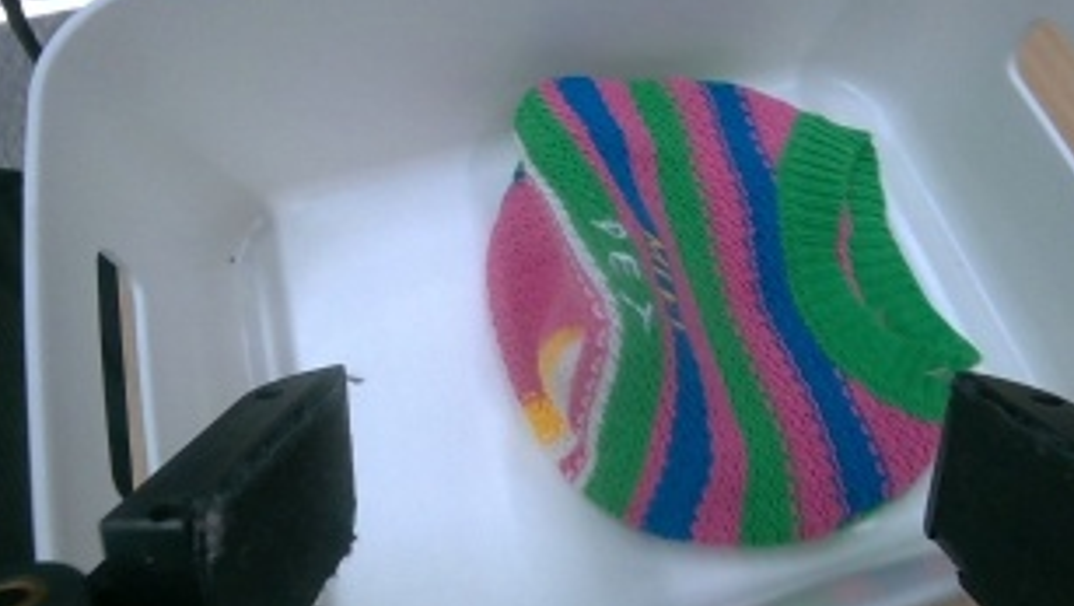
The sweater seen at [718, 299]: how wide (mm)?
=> Maybe 152 millimeters.
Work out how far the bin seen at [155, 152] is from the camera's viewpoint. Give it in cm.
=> Close to 23.0 centimeters.
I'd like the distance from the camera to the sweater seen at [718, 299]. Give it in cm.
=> It's about 24.6 centimeters away.
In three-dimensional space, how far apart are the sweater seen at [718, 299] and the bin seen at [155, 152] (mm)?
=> Best guess: 180 millimeters.
